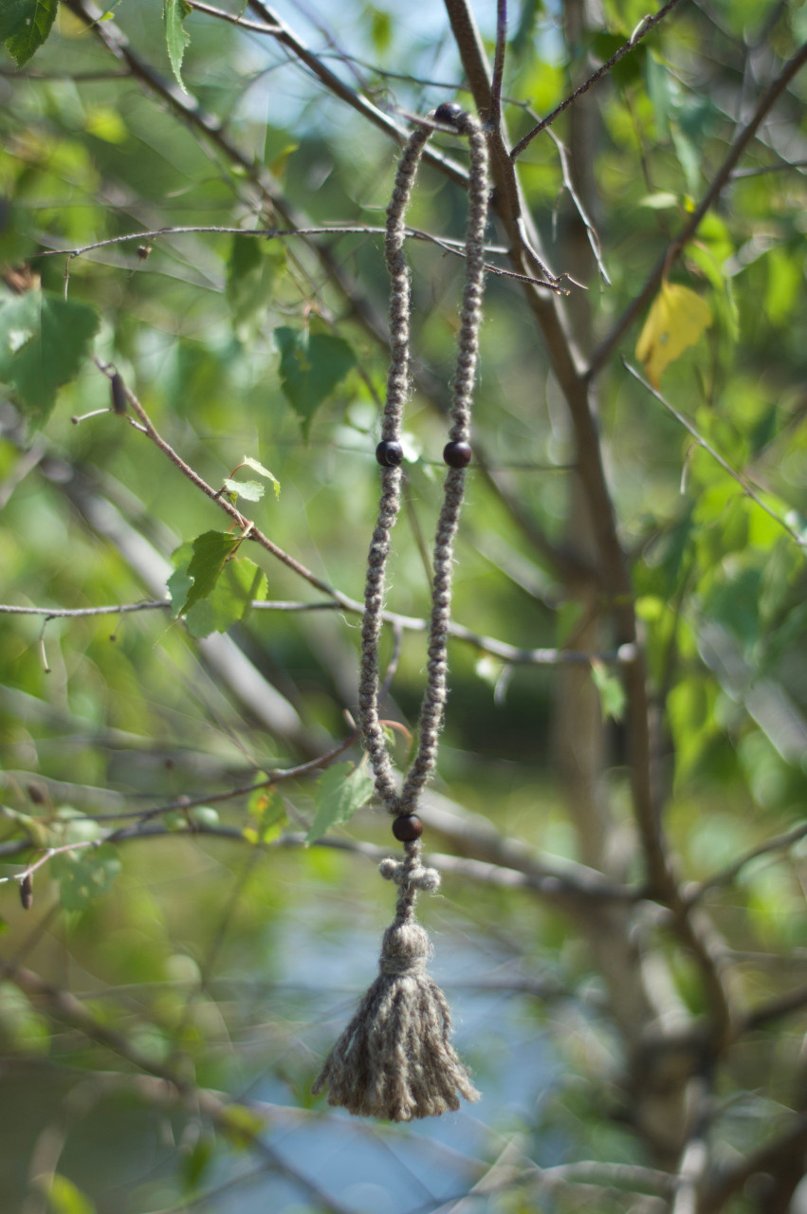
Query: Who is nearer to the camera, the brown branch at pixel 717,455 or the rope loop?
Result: The rope loop.
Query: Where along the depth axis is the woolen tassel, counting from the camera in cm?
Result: 43.2 cm.
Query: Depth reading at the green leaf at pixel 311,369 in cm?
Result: 57.6 cm.
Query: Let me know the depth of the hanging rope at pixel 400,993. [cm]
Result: 44.0 cm.
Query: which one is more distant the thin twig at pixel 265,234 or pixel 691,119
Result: Pixel 691,119.
